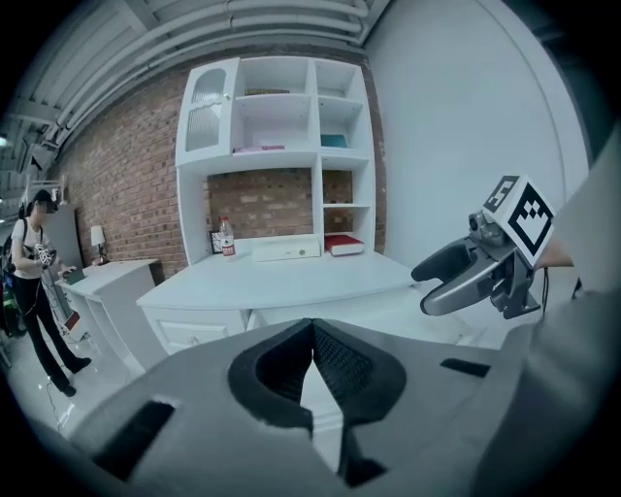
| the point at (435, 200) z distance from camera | 63.4 centimetres |
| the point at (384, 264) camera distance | 59.2 centimetres |
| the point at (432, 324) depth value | 34.2 centimetres |
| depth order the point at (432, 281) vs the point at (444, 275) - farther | The point at (432, 281) |
